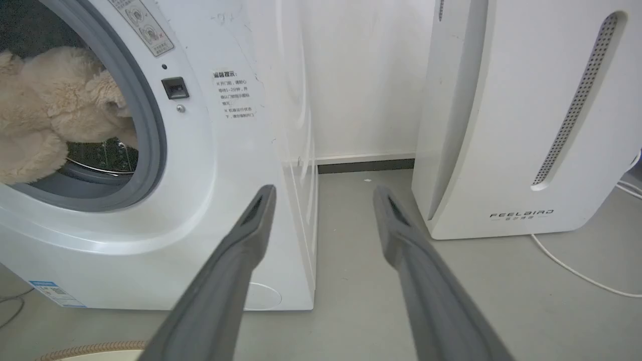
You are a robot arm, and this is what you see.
Find the toy and give the pixel. Answer: 44,110
Of the two, pixel 481,118 and pixel 80,132, which is closest to the camera? Answer: Pixel 80,132.
Check whether the camera can see a white slanted appliance. Reply YES or NO. Answer: YES.
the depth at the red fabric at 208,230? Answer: I'd need a view that shows the red fabric, and this one doesn't.
